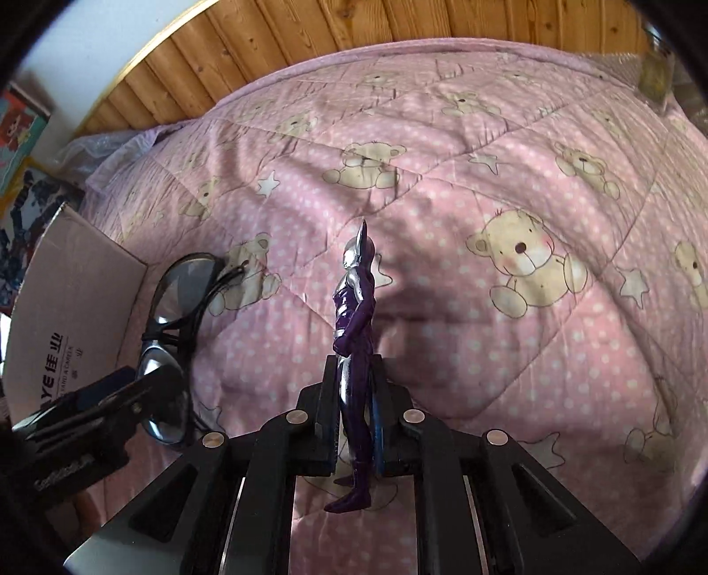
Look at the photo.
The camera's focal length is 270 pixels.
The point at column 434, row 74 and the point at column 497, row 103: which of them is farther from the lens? The point at column 434, row 74.
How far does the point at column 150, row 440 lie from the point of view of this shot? 13.8 centimeters.
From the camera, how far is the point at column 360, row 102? 23.3 centimeters.
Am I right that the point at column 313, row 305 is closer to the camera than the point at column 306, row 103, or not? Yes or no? Yes.
